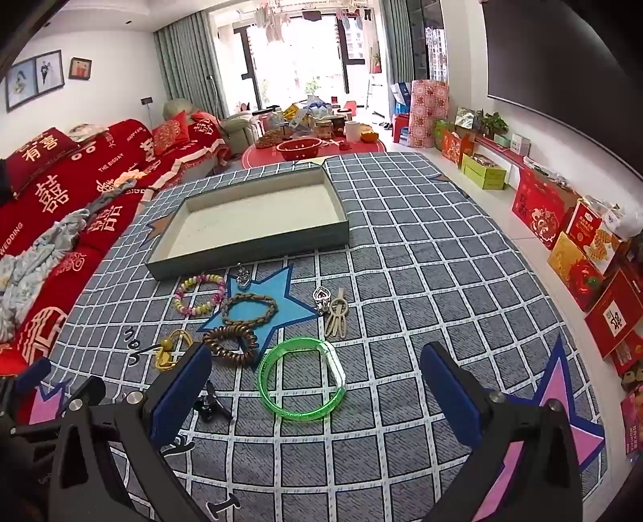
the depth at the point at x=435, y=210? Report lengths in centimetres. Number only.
35.7

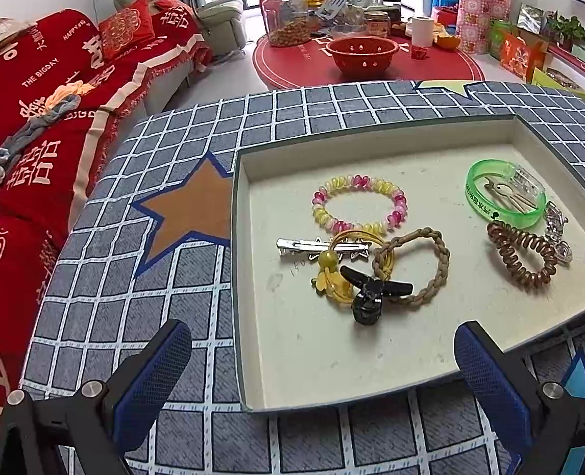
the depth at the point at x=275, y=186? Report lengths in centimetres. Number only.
27.5

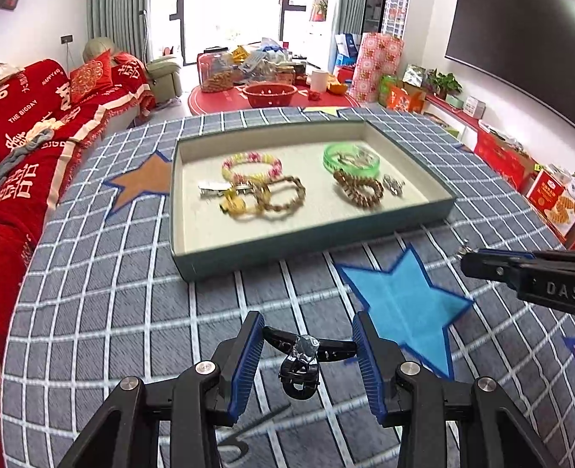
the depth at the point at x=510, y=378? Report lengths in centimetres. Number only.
13.4

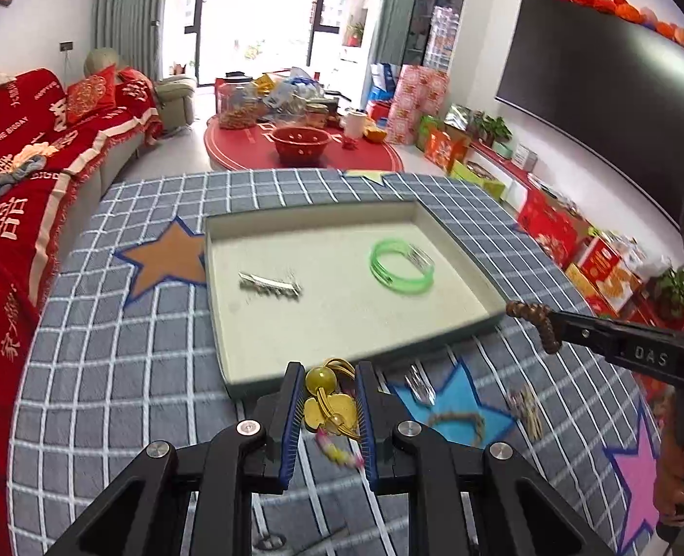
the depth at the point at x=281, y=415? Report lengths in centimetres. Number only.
7.9

